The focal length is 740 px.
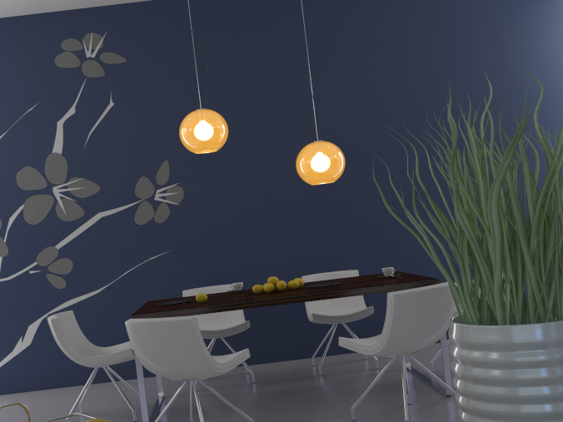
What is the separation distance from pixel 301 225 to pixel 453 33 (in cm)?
228

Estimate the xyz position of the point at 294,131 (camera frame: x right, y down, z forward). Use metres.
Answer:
(0.12, -0.75, 6.98)

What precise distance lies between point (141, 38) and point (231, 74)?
2.94 feet

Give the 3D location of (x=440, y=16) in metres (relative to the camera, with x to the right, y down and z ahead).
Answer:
(1.47, -1.81, 7.13)

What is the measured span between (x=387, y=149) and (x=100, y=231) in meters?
2.80

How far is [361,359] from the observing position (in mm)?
6593

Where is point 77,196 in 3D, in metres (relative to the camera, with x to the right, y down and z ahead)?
(-1.91, -0.13, 6.80)

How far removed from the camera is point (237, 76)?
696 centimetres

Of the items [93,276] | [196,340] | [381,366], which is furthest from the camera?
[93,276]

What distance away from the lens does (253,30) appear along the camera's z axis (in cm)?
699

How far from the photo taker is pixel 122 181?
6838 millimetres

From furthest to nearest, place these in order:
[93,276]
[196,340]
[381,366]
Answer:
1. [93,276]
2. [381,366]
3. [196,340]

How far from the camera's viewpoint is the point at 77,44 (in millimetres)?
6853

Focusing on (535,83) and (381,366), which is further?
(535,83)

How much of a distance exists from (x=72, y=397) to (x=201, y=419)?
2.48 metres

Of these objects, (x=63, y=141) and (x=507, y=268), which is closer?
(x=507, y=268)

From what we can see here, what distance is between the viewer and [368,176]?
7.02 m

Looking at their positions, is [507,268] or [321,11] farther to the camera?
[321,11]

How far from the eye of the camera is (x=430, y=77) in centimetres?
710

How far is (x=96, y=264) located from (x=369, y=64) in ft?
10.4

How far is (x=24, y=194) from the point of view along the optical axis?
6.76 metres

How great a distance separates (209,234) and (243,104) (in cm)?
126

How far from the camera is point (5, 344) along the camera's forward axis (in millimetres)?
6694
